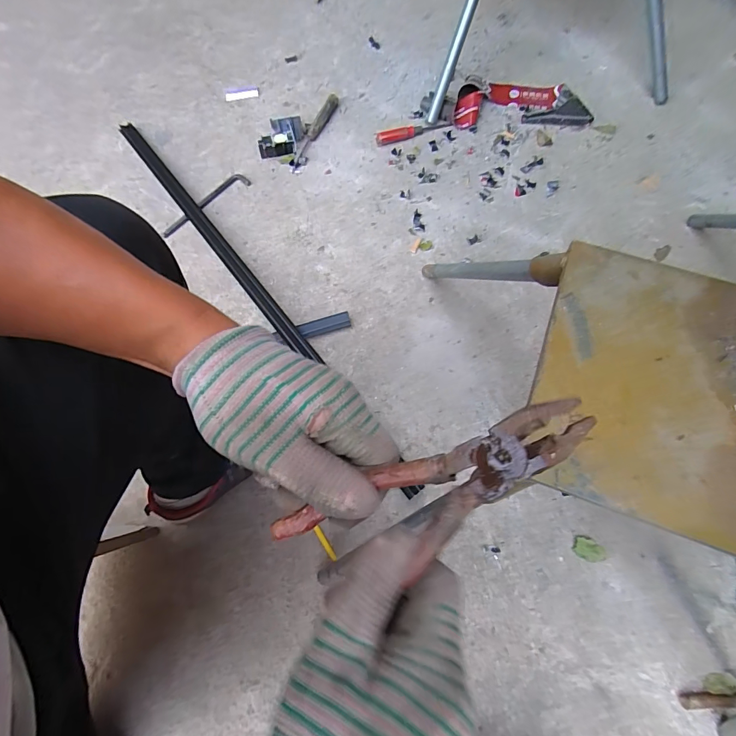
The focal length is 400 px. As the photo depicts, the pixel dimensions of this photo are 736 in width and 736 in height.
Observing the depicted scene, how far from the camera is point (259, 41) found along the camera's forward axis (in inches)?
40.83

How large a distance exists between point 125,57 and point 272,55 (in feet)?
1.34

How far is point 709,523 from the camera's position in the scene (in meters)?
0.28

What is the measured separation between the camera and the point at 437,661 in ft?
0.54

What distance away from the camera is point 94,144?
3.204ft

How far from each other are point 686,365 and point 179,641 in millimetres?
745

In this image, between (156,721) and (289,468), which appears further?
(156,721)

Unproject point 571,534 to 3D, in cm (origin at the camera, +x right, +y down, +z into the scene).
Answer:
(32.7, 26.8, 63.8)

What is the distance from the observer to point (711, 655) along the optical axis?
0.58m

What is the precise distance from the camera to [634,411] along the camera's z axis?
0.31 metres

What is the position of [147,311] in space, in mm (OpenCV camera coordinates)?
(-122, -31, 219)

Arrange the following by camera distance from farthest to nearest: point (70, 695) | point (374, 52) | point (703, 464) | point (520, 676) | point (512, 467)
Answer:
point (374, 52)
point (520, 676)
point (70, 695)
point (703, 464)
point (512, 467)

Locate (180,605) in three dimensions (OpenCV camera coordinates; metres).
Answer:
(-0.293, 0.373, 0.623)

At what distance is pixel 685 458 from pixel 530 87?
1010 mm

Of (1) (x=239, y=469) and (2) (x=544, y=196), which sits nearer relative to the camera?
(1) (x=239, y=469)

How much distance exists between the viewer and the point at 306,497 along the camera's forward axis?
20.5cm

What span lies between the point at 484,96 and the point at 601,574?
1008mm

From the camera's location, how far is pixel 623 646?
1.937 feet

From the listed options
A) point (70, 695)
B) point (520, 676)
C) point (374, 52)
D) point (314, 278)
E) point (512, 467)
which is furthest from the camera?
point (374, 52)

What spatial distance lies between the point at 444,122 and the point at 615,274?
2.465 feet

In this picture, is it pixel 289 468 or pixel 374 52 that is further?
pixel 374 52

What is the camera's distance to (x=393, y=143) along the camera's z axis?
90.7 cm

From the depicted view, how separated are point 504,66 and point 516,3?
8.74 inches
